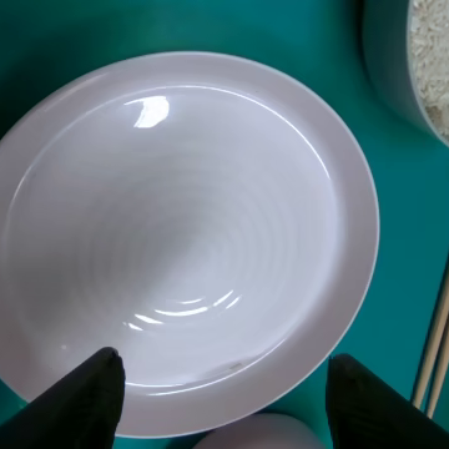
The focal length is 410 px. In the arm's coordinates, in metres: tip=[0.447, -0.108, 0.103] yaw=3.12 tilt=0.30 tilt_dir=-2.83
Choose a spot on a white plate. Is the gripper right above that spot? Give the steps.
White plate: at (168, 236)
Where the gripper would land: (162, 225)
Gap right in the image ≈ 0.003 m
Gap up in the image ≈ -0.006 m
Image right, in the arm's axes = (cos(yaw), sin(yaw)) = (cos(3.12), sin(3.12)) = (-1.000, 0.022)
Image up, in the arm's axes = (-sin(yaw), cos(yaw)) = (-0.022, -1.000)
Move = gap right × image right + gap up × image up = 0.003 × (-1.000, 0.022) + (-0.006) × (-0.022, -1.000) = (-0.003, 0.006) m
New position = tip + move = (0.447, -0.108) + (-0.003, 0.006) = (0.444, -0.102) m
Length of the move = √((-0.003)² + 0.006²) = 0.007 m
Lined up (within 0.02 m)? 0.007 < 0.02, so yes
